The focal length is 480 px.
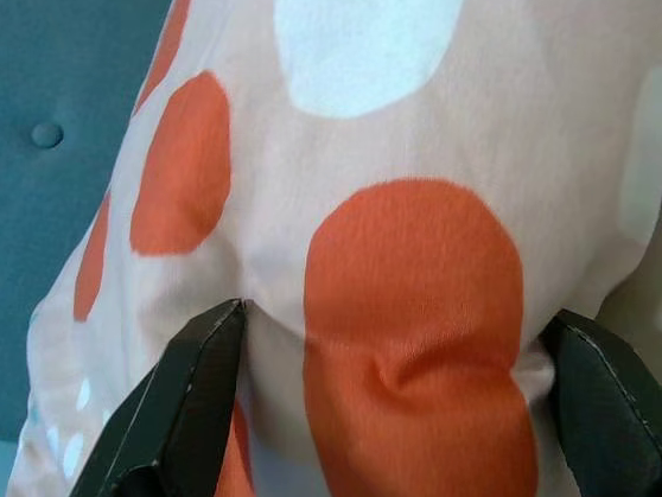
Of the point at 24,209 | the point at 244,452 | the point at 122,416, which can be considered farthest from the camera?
the point at 24,209

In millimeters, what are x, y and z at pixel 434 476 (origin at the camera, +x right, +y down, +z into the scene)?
(17, 38, 79)

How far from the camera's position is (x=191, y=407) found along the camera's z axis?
79 mm

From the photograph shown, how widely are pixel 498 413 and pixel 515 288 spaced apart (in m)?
0.021

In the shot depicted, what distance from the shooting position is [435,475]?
3.12 inches

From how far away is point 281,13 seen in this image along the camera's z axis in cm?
9.5

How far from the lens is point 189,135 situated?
0.356 feet

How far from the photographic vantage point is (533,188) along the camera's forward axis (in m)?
0.076

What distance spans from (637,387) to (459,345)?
0.028 metres

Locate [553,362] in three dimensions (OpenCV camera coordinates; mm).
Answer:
(43, 22, 90)

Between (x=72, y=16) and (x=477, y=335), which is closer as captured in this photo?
(x=477, y=335)

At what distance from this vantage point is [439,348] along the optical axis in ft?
0.264

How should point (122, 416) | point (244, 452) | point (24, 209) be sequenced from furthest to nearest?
point (24, 209)
point (244, 452)
point (122, 416)

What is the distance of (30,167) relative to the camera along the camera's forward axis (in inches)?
15.88

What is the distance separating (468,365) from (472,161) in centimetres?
3.4

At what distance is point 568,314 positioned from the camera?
89mm

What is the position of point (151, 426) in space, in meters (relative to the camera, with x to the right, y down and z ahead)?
(-0.026, 0.026, 0.071)

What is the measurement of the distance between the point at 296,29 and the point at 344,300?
2.08 inches

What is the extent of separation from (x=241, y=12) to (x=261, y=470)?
96mm

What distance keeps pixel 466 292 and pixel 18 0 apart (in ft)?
1.684

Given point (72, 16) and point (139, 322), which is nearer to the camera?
point (139, 322)

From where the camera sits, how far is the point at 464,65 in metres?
0.078
